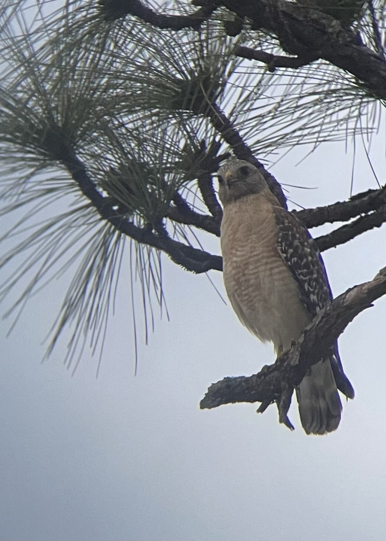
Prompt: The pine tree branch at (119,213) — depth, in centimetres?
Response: 154.5 centimetres.

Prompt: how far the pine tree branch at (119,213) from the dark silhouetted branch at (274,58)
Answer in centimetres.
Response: 31.9 centimetres.

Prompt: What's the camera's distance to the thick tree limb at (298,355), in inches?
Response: 63.5 inches.

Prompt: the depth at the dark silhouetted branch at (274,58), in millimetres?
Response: 1459 millimetres.

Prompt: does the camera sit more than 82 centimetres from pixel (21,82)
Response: Yes.

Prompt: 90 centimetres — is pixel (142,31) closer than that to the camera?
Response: No.

